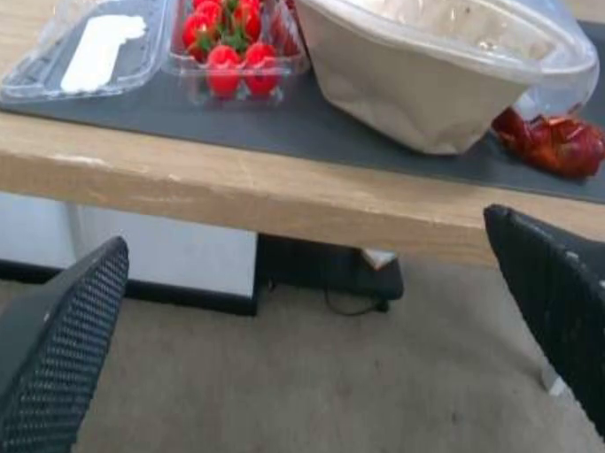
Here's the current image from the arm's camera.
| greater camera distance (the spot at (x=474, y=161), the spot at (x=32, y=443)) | spot at (x=474, y=161) |
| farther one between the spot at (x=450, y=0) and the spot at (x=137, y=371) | spot at (x=137, y=371) |
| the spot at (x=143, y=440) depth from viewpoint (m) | 0.875 |
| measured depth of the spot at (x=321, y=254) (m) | 1.244 |
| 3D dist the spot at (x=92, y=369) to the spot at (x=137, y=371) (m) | 0.970 |
